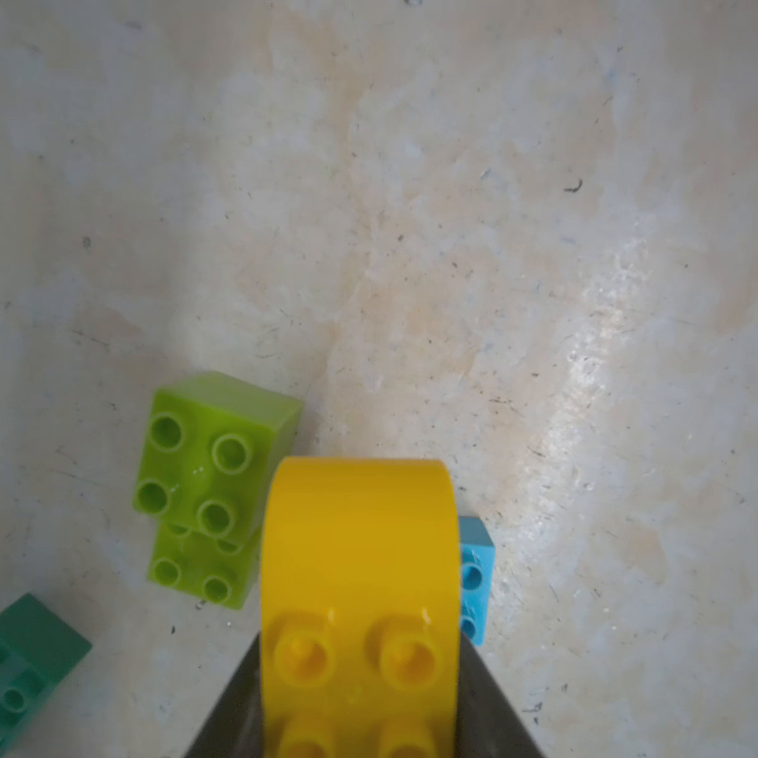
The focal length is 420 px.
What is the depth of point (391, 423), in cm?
13.7
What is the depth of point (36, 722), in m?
0.164
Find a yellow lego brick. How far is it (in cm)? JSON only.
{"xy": [361, 543], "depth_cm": 6.5}
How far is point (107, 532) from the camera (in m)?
0.149
